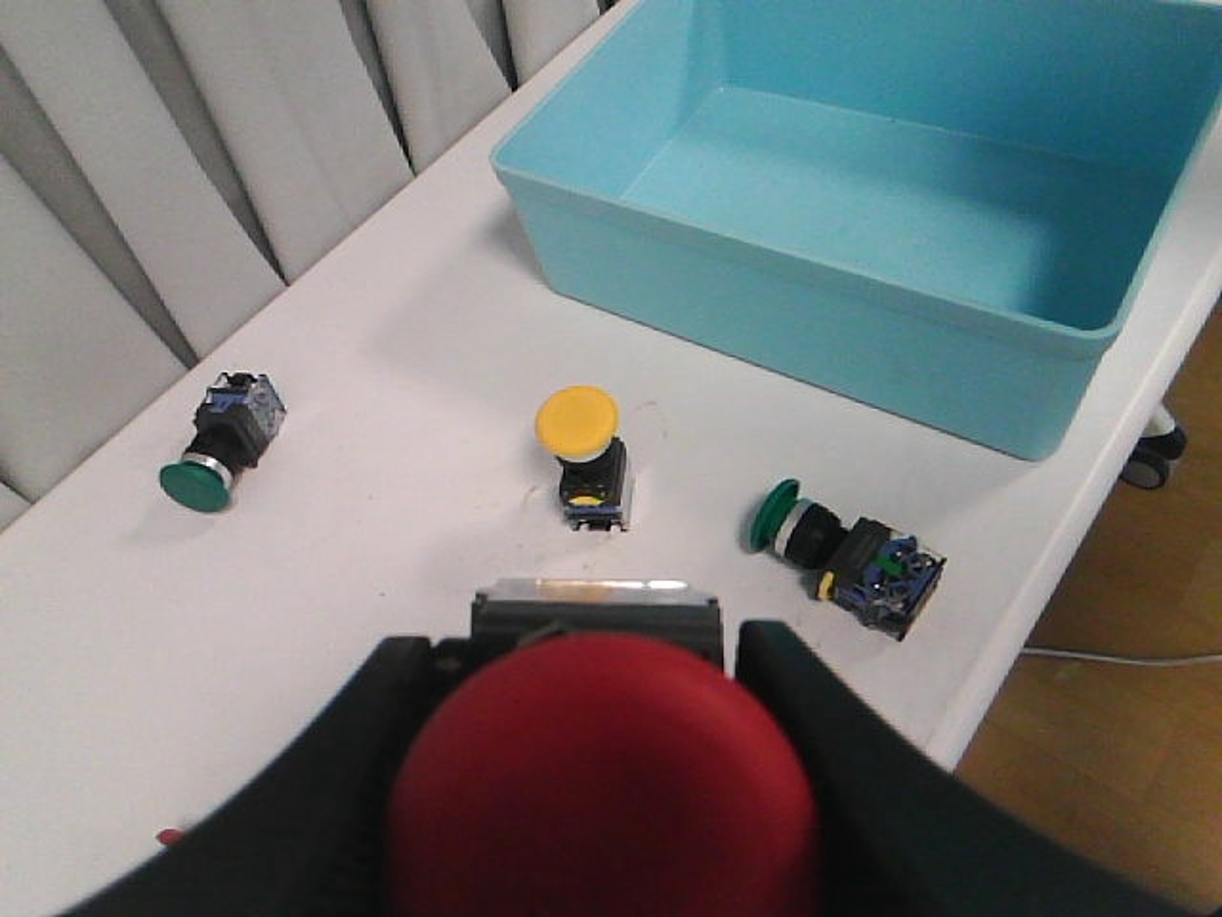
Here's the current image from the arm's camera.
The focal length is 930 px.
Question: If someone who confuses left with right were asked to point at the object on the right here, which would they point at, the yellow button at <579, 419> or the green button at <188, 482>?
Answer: the green button

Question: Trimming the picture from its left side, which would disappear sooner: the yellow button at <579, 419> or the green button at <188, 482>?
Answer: the green button

